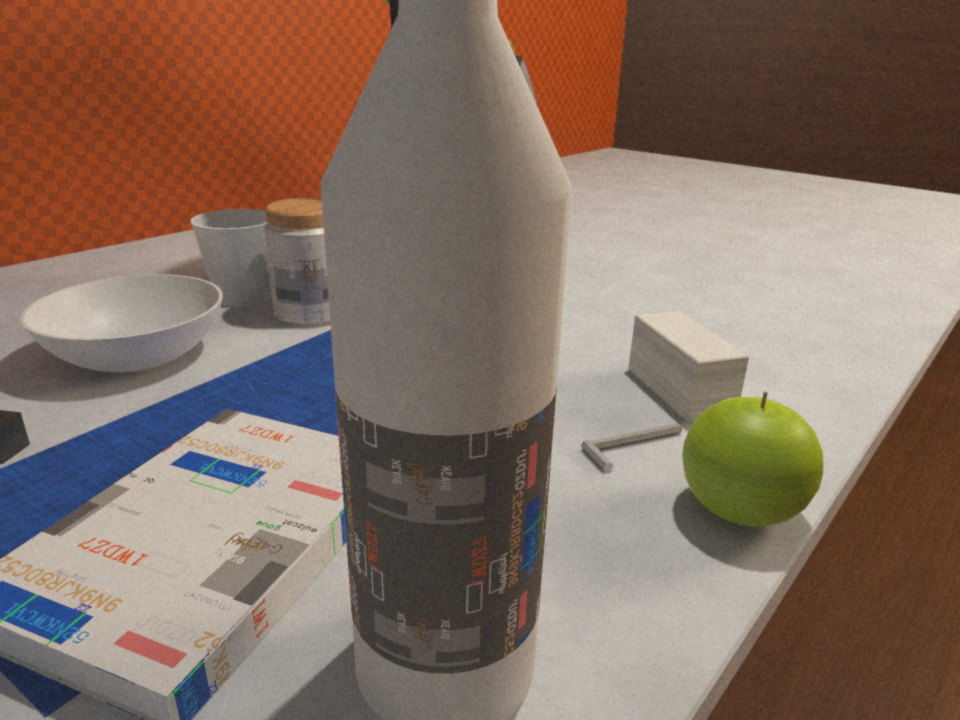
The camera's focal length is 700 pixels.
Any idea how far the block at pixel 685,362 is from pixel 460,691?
339 millimetres
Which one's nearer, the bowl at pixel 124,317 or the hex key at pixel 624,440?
the hex key
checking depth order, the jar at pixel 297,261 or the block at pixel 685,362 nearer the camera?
the block
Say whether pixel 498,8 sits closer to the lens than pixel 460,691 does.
no
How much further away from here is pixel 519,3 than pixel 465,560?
1183 millimetres
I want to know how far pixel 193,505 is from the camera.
413 millimetres
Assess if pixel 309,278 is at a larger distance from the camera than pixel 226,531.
yes
